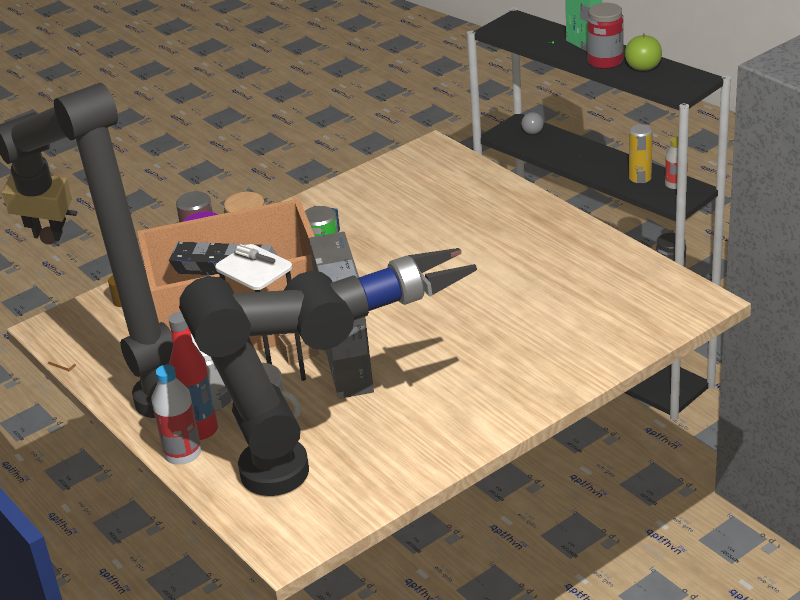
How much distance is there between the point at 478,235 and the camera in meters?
3.003

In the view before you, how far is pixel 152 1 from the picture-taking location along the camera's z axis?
6115 mm

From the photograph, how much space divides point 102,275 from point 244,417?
90.01 inches

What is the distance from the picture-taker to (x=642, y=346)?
2.682 m

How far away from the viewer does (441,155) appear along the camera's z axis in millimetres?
3260

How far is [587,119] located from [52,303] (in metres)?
1.833

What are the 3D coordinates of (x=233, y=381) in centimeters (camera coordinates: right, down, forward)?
(-25.0, 12.2, 232.6)

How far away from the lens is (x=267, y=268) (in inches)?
99.75

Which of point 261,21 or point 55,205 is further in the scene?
point 261,21

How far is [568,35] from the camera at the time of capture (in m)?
3.617

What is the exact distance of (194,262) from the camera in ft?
9.009

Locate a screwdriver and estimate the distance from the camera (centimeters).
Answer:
(251, 253), 254.4 centimeters

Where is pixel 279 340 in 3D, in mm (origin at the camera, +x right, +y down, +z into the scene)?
(-211, 71, 2721)

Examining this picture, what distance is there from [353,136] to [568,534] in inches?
77.84

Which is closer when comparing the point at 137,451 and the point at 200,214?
the point at 137,451

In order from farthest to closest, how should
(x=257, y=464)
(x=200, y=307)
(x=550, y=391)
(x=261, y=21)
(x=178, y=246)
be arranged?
(x=261, y=21), (x=178, y=246), (x=550, y=391), (x=257, y=464), (x=200, y=307)

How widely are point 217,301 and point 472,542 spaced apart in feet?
4.878

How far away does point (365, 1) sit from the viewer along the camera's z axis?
5.960m
